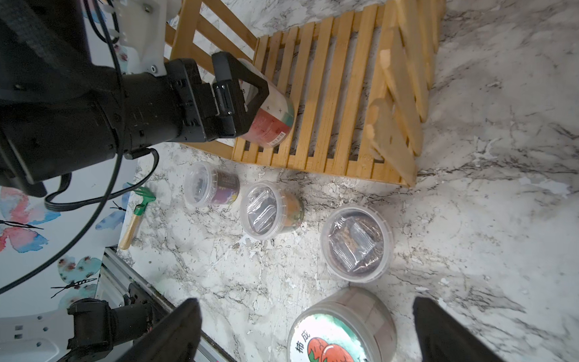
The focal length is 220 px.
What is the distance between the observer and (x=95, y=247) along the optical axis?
663mm

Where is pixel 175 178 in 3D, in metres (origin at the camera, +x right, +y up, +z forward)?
(-0.261, 0.004, 0.531)

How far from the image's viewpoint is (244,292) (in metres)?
0.362

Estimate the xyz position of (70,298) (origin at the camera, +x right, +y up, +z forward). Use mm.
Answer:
(-587, -294, 629)

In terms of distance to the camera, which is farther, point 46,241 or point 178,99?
point 46,241

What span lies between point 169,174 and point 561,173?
2.083 ft

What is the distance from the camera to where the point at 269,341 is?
322 mm

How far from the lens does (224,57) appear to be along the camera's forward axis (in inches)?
7.57

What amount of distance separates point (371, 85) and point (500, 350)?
10.96 inches

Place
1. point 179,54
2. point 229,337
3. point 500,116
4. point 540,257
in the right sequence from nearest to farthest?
point 540,257, point 500,116, point 179,54, point 229,337

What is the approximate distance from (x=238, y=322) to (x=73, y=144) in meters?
0.323

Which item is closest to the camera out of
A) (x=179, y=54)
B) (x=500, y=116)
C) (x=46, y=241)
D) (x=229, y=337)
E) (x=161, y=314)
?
(x=500, y=116)

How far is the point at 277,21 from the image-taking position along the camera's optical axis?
1.361 ft

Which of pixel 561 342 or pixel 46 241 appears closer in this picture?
pixel 561 342

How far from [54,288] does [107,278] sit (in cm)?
11.2

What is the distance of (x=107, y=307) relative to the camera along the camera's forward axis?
16.98 inches

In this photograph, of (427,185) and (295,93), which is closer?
(427,185)

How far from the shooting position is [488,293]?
19.6 centimetres

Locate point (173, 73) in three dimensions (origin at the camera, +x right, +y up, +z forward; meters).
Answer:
(-0.094, 0.082, 0.190)

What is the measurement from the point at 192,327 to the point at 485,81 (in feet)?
1.033

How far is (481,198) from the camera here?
0.688 ft

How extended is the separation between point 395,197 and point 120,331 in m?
0.530

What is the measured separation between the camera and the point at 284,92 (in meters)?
0.360
